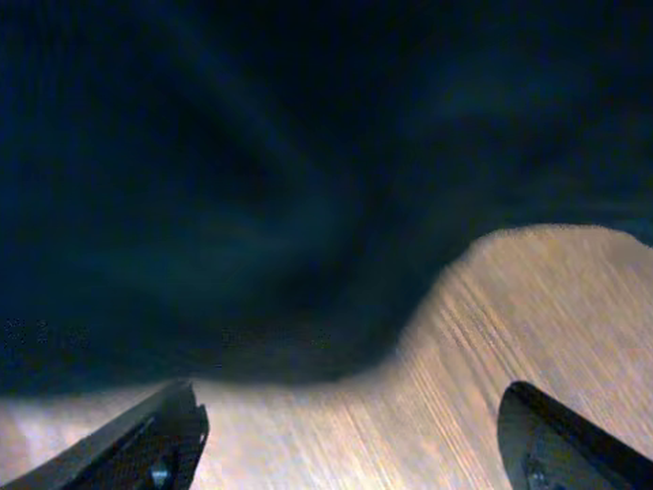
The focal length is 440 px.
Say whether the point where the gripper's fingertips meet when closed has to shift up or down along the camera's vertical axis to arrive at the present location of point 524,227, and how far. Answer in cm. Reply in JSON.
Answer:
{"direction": "up", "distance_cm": 4.5}

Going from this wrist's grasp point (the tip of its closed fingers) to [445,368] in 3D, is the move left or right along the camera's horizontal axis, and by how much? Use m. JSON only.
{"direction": "right", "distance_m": 0.065}

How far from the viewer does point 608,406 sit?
0.755 ft

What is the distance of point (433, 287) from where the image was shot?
26.3 cm

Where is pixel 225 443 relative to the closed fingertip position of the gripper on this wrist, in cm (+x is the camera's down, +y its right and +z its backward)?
(8.9, -6.7, -18.4)

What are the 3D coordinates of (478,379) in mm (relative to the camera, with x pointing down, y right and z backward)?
(77, 87, -249)

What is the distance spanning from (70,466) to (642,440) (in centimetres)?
27.0

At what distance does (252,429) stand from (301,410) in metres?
0.03

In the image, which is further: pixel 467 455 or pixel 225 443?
pixel 225 443

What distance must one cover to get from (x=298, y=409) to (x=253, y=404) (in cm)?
2.9

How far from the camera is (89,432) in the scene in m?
0.30

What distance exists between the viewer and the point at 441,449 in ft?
0.81

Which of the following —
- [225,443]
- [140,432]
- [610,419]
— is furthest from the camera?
[225,443]

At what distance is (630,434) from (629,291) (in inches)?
3.00

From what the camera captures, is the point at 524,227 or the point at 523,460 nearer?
the point at 523,460

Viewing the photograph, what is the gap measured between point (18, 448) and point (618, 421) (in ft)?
1.25

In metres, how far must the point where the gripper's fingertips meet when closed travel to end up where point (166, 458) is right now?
0.04

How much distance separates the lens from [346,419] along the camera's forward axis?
263mm

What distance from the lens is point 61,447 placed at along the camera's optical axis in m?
0.31

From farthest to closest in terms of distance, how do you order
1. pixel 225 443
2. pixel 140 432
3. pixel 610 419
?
pixel 225 443 > pixel 610 419 > pixel 140 432

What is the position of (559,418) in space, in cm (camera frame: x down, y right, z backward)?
(2.9, 4.0, -7.2)

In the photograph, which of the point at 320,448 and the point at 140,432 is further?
the point at 320,448

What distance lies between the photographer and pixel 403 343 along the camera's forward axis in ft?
0.86

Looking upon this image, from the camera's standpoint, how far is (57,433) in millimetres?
309

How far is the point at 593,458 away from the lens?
0.06 m

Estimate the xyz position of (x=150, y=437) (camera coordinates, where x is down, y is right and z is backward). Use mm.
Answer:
(33, -30, -77)

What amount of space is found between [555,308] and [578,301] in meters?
0.01
